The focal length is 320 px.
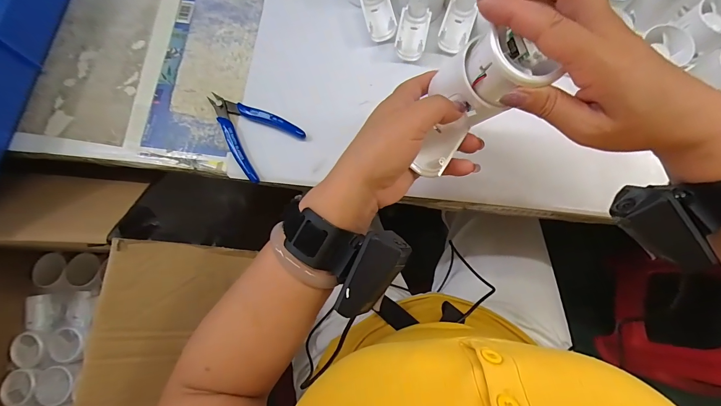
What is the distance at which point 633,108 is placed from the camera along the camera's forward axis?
7.16 inches

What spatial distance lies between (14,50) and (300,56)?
32.1 centimetres

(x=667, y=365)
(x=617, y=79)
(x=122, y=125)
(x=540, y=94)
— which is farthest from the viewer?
(x=667, y=365)

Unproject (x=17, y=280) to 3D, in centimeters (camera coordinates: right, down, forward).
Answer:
(-62.3, 14.0, 57.6)

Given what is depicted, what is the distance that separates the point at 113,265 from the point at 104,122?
174 millimetres

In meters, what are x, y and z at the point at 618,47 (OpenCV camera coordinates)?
(0.143, -0.086, 0.176)

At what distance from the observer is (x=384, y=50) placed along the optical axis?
0.39 metres

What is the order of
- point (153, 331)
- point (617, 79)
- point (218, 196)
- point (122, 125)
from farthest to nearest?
point (218, 196)
point (122, 125)
point (153, 331)
point (617, 79)

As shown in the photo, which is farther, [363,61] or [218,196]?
[218,196]

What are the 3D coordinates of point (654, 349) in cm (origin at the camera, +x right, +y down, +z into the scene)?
(78.0, 38.8, 84.2)

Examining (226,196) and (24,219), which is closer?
(24,219)

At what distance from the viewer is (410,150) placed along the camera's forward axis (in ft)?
0.73

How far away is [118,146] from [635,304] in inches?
47.83

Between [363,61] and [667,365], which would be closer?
[363,61]

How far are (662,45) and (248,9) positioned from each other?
18.96 inches

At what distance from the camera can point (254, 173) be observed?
0.35 metres

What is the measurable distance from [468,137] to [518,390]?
17.8 centimetres

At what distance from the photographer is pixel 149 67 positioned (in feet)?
1.29

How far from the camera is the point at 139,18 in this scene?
0.40 m

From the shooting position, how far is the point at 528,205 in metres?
0.35

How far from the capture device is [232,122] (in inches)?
14.56

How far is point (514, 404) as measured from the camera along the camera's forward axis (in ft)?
0.58

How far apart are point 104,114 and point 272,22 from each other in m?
0.23
